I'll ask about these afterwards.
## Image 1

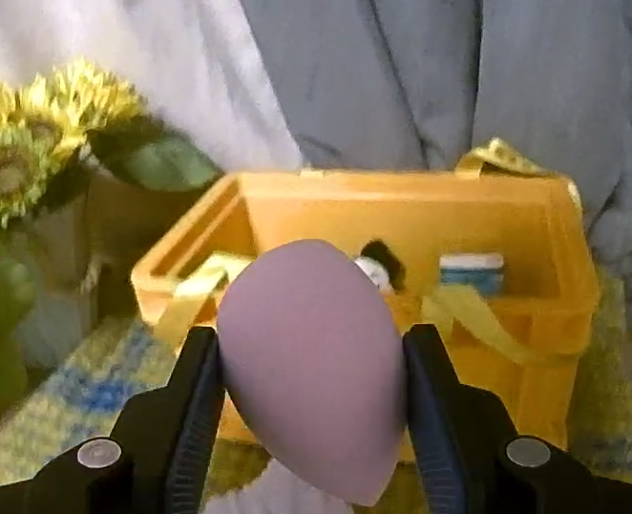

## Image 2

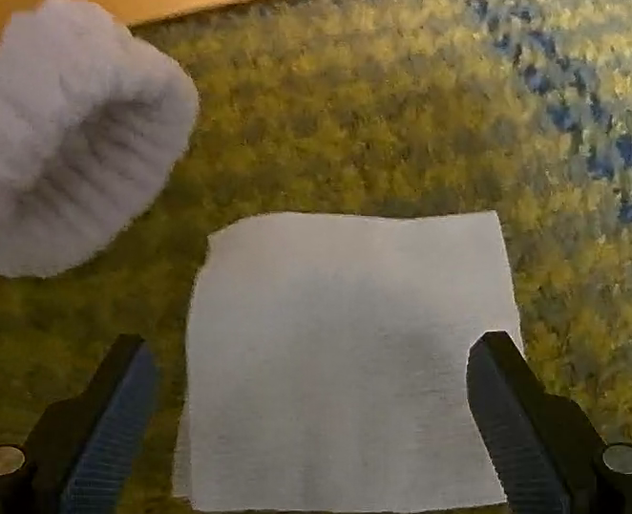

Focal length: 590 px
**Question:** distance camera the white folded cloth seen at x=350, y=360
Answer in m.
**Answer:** about 0.136 m

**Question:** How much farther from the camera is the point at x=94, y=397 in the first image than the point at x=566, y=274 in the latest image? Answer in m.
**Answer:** 0.324 m

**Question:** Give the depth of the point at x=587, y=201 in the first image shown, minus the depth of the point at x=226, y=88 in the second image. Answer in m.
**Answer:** 0.271 m

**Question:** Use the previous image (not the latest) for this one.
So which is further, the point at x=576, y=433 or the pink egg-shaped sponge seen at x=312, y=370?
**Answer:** the point at x=576, y=433

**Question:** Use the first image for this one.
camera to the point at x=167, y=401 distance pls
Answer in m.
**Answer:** about 0.091 m

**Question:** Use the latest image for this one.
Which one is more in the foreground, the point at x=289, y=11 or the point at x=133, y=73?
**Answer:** the point at x=133, y=73

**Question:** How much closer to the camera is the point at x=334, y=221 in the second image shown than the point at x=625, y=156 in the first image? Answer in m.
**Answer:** 0.324 m

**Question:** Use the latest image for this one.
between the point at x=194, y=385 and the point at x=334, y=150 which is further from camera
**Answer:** the point at x=334, y=150

